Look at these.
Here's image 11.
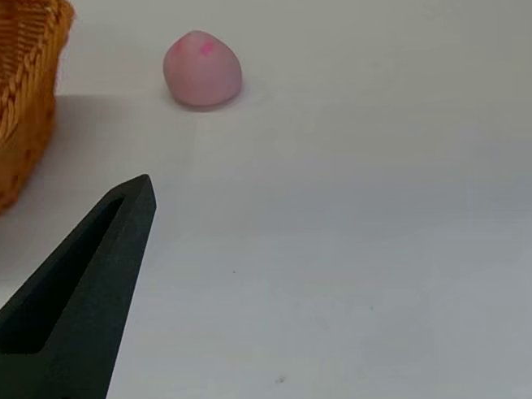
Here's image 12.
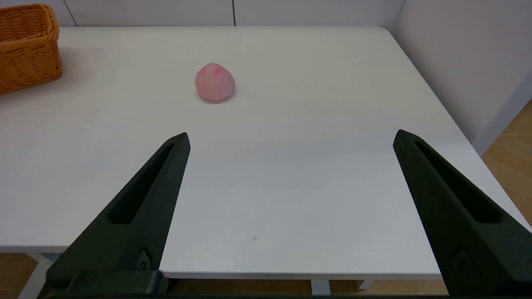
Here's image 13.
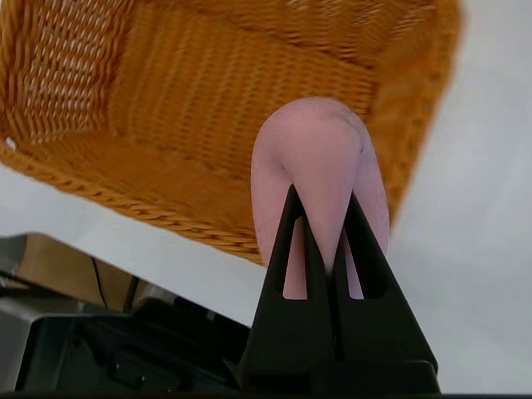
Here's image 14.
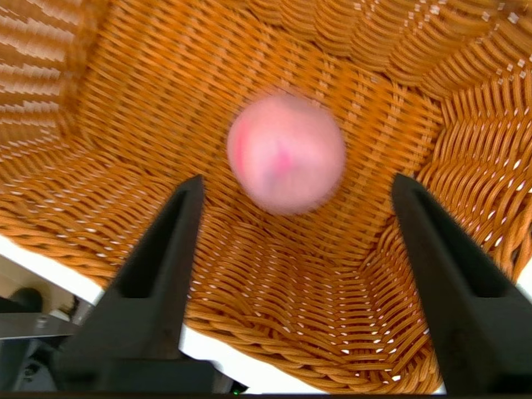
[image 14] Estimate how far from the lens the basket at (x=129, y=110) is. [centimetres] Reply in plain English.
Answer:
25.0 cm or so.
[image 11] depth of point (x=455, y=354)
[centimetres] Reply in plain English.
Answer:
Point (x=455, y=354) sits about 26.9 cm away.
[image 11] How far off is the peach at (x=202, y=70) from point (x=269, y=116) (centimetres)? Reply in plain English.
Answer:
Just about 6.4 cm.
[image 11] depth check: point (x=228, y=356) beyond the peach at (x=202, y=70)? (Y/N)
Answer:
N
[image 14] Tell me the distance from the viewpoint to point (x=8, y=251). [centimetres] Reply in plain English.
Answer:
27.4 cm from the camera.
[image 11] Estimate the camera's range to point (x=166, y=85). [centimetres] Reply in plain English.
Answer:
It's about 47.0 cm away.
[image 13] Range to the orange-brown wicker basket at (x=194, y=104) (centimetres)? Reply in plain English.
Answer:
I'd estimate 32.0 cm.
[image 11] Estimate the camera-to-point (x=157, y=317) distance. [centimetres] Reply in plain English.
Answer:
Roughly 29.8 cm from the viewpoint.
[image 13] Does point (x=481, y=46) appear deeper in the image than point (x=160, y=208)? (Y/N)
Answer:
Y
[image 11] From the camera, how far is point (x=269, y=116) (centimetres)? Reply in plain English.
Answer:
It's 42.8 cm away.
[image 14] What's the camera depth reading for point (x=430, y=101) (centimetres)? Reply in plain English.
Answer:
Looks like 22.8 cm.
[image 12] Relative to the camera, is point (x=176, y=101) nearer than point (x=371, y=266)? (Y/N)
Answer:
N
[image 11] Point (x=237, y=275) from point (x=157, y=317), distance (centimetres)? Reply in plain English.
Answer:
5.2 cm
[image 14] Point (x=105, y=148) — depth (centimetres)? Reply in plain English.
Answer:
Maybe 25.5 cm.
